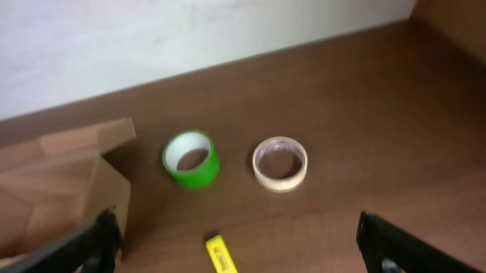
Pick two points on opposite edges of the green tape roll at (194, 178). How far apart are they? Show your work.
True size ≈ 10.3 cm
Edges: (178, 134), (204, 186)
Size in pixels = √((204 - 178)² + (186 - 134)²) = 58 px
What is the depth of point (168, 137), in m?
0.51
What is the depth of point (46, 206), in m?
0.45
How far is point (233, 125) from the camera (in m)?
0.50
